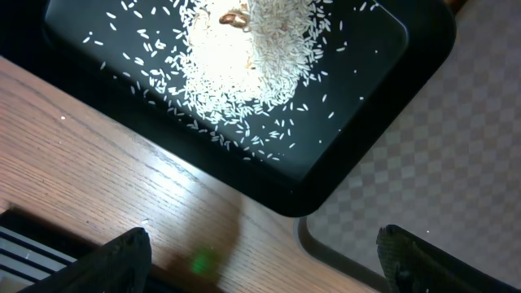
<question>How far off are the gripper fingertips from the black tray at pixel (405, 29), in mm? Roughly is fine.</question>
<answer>200</answer>
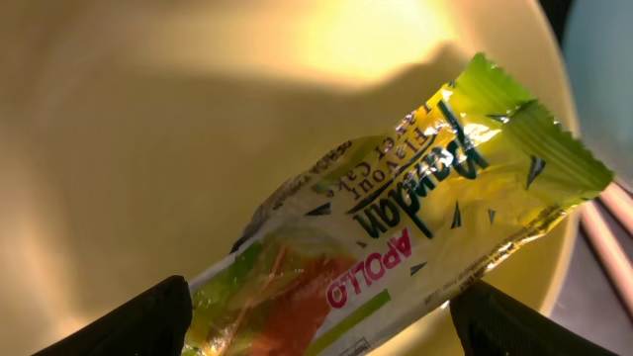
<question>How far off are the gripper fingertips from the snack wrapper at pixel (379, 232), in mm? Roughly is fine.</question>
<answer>26</answer>
